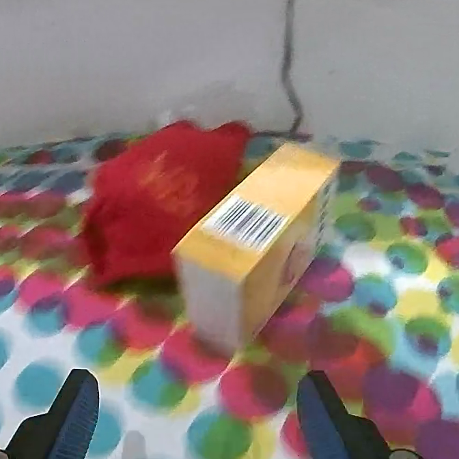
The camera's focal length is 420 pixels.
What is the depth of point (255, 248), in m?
0.146
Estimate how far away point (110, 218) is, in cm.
18.1
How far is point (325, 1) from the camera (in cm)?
21.3
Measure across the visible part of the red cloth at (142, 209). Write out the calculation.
Real size ≈ 9.4 cm
Edge pixels: (94, 279), (200, 128)
Size in the image = √((200 - 94)² + (279 - 128)²) = 184 px
